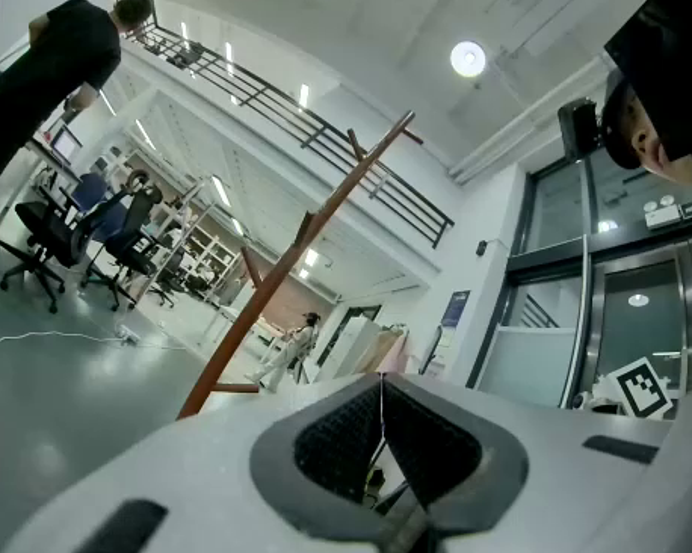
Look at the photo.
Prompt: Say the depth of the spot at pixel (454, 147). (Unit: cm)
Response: 379.2 cm

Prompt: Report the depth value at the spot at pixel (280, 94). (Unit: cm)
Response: 327.1 cm

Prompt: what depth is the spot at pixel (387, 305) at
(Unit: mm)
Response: 4322 mm

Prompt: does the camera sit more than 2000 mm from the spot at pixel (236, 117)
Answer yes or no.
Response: yes

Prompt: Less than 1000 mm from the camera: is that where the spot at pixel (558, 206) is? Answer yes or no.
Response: no

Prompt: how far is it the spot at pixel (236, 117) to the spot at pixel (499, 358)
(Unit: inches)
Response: 179.5 in

